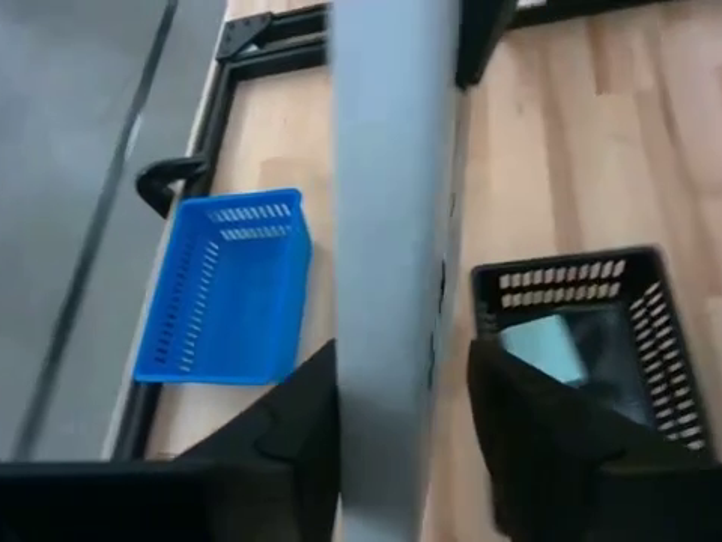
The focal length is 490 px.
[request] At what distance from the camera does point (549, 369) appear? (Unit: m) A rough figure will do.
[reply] 0.30 meters.
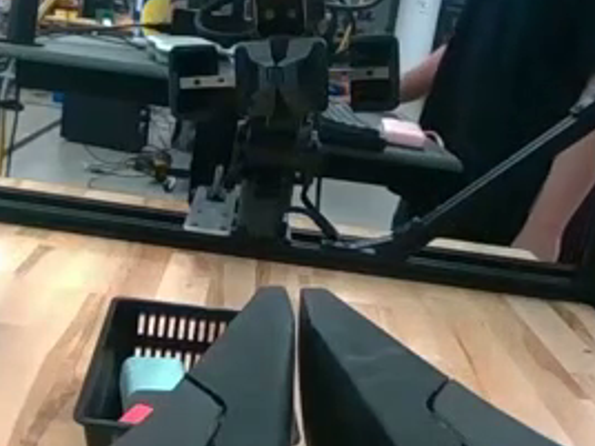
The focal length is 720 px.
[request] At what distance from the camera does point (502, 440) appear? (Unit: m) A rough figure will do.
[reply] 0.06 meters.
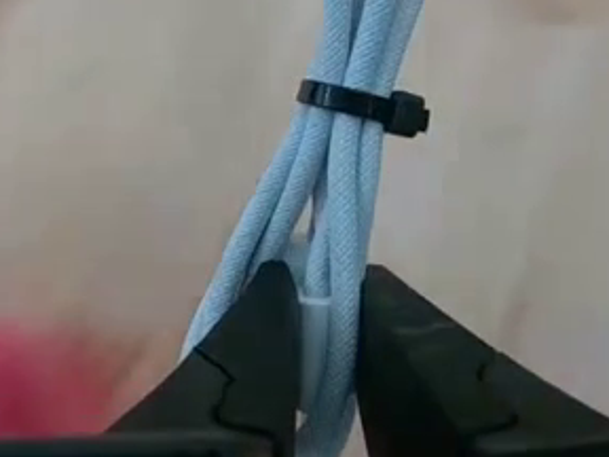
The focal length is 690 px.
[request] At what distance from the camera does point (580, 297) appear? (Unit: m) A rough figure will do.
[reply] 0.23 meters.
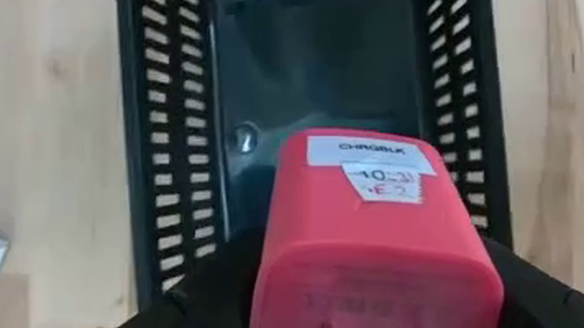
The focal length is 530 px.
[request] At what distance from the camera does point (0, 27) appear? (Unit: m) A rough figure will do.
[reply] 0.24 meters.
